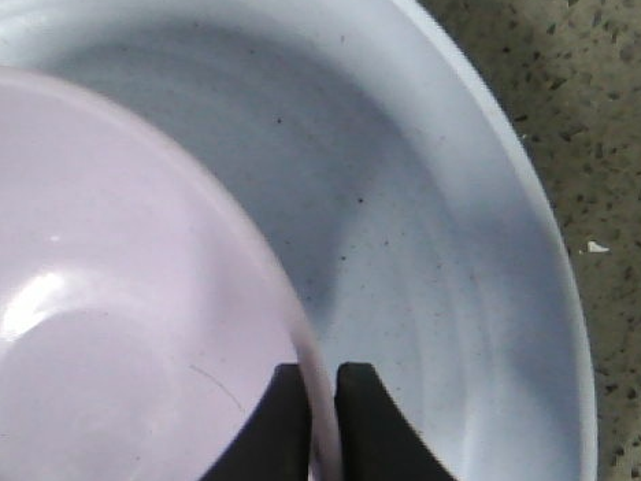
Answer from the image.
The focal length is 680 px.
Pointing the fingers straight at the bowl at (x=95, y=314) calls for a shift of 2.0 inches left and 0.0 inches up.
In the eye-in-hand camera, the up/down gap between the gripper's aim and the plate at (x=277, y=54) is 2.2 inches up.
Along the gripper's pointing direction, the plate at (x=277, y=54) lies ahead of the fingertips by 1.9 inches.
